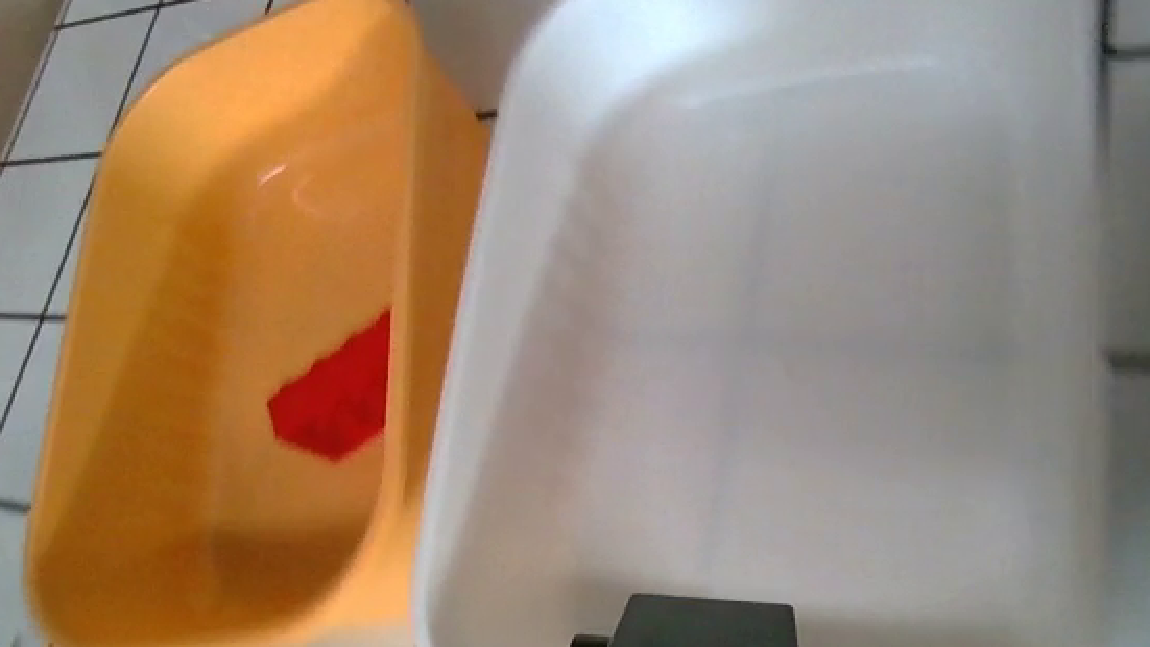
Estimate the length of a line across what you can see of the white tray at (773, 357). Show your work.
Real span: about 17.9 cm
Opposite edges: (466, 284), (1096, 335)
Span in pixels = sqrt((1096 - 466)^2 + (335 - 284)^2) = 632 px
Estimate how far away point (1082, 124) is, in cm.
22.9
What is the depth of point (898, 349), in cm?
24.8
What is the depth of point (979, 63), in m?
0.252
